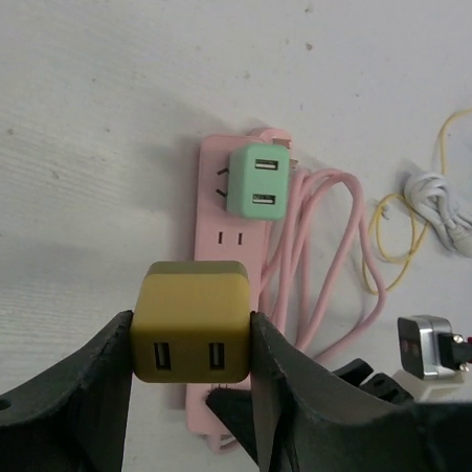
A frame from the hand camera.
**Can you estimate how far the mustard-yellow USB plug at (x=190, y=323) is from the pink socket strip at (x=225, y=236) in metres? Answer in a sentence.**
The distance of the pink socket strip at (x=225, y=236) from the mustard-yellow USB plug at (x=190, y=323) is about 0.152 m.

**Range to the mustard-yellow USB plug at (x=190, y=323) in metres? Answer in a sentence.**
Seen from the camera, the mustard-yellow USB plug at (x=190, y=323) lies at a depth of 0.126 m.

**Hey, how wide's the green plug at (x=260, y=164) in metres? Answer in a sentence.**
The green plug at (x=260, y=164) has a width of 0.037 m.

